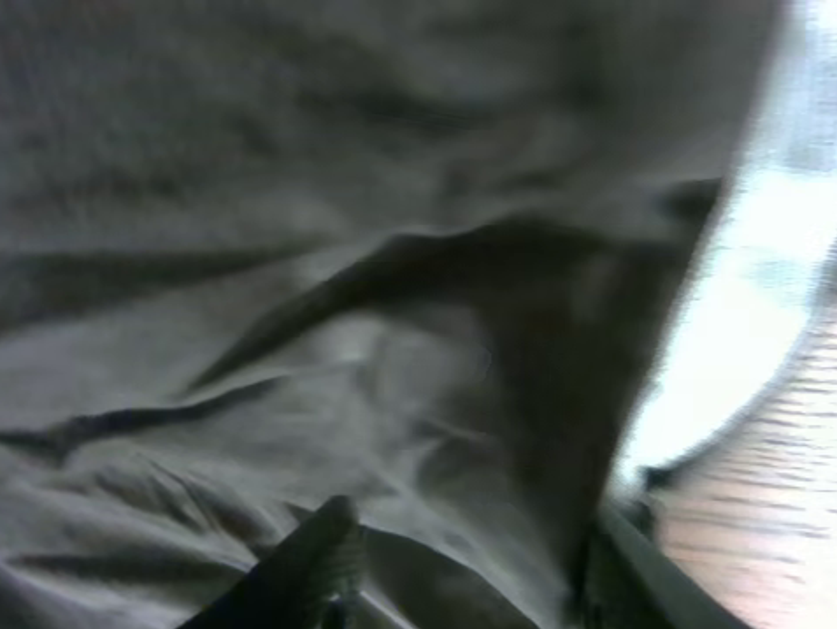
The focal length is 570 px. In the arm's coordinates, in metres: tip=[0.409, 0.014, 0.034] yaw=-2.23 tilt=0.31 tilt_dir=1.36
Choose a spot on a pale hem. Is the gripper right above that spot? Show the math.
Pale hem: pixel (785, 264)
Going straight down, the gripper lands at: (513, 380)
Gap right in the picture ≈ 0.046 m
Gap up in the picture ≈ 0.035 m
Picture right, in the arm's axes = (cos(yaw), sin(yaw)) = (cos(-2.23), sin(-2.23)) = (-0.612, -0.790)
Picture up, in the arm's axes = (-sin(yaw), cos(yaw)) = (0.790, -0.612)
Move = gap right × picture right + gap up × picture up = 0.046 × (-0.612, -0.790) + 0.035 × (0.790, -0.612) = (-0.001, -0.058) m
New position = tip + move = (0.409, 0.014) + (-0.001, -0.058) = (0.408, -0.044) m
Distance to move = √((-0.001)² + (-0.058)²) = 0.058 m
Lined up (within 0.02 m)? 0.058 ≥ 0.02, so no
